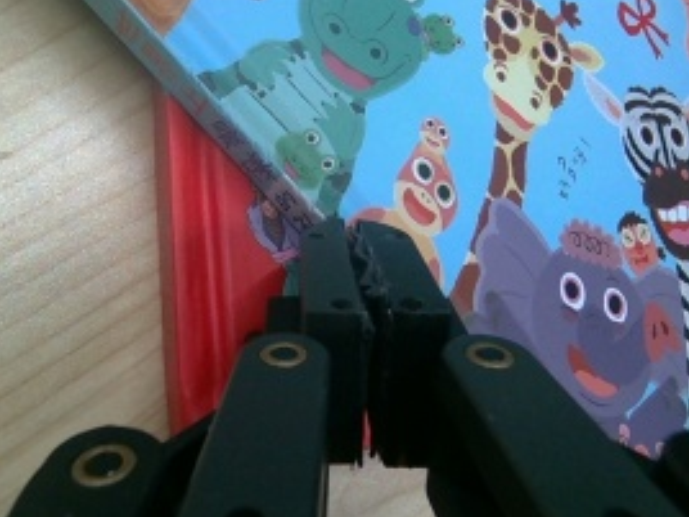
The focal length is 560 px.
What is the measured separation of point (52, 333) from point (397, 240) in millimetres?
63

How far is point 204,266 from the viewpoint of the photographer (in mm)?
105

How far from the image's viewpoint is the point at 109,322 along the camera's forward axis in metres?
0.100

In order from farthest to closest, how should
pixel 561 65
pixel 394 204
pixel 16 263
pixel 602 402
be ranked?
pixel 561 65
pixel 602 402
pixel 394 204
pixel 16 263

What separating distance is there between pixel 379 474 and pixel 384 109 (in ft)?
0.262

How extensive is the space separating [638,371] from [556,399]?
4.62 inches

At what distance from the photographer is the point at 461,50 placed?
14.6 cm

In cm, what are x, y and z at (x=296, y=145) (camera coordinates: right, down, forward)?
(-0.9, -2.1, 10.3)

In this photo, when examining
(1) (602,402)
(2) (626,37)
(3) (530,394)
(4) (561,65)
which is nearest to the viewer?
(3) (530,394)

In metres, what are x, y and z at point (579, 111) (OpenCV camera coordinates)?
(0.070, -0.044, 0.174)

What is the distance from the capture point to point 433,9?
142mm

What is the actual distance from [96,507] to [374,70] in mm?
102

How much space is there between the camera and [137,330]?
0.336 ft

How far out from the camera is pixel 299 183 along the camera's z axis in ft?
0.334

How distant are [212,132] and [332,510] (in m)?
0.080

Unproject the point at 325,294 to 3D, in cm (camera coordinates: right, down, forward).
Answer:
(-0.3, 0.5, 8.1)

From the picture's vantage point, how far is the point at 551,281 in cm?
14.9

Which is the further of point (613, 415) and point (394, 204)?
point (613, 415)

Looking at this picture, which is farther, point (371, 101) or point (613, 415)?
point (613, 415)

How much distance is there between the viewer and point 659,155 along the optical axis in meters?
0.192

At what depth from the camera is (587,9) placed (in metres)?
0.186

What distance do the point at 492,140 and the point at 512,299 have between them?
0.135 feet

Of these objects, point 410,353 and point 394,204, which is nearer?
point 410,353
